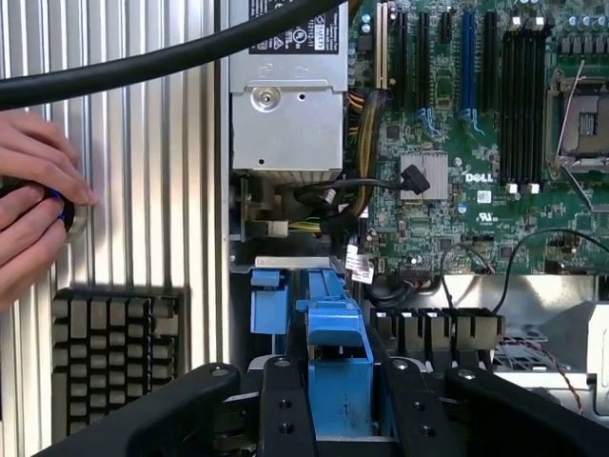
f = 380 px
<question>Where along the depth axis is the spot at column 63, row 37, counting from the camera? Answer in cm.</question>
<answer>Around 37.4 centimeters</answer>
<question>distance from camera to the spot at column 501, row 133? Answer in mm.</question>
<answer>Around 352 millimeters</answer>
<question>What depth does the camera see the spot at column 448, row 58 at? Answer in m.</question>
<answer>Around 0.351 meters</answer>
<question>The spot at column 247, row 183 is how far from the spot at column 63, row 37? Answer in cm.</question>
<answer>Around 29.7 centimeters</answer>
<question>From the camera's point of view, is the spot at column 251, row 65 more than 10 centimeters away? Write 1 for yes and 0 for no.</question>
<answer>1</answer>
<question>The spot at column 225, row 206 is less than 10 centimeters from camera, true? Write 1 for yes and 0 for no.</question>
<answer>0</answer>
